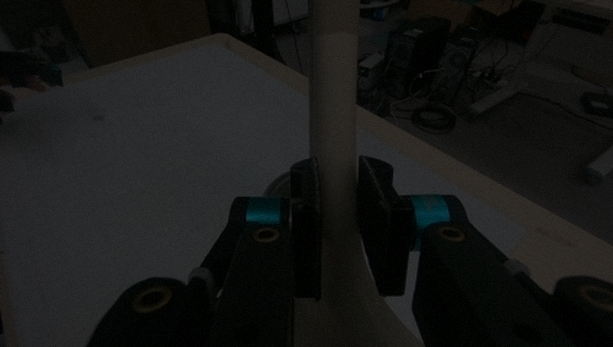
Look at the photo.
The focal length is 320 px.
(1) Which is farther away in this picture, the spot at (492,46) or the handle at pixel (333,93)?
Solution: The spot at (492,46)
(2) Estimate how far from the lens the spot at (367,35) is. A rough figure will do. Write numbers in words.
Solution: Two hundred fifty-six centimetres
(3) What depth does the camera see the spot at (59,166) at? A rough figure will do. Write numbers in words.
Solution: Forty-eight centimetres
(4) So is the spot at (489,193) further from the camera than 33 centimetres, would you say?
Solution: Yes
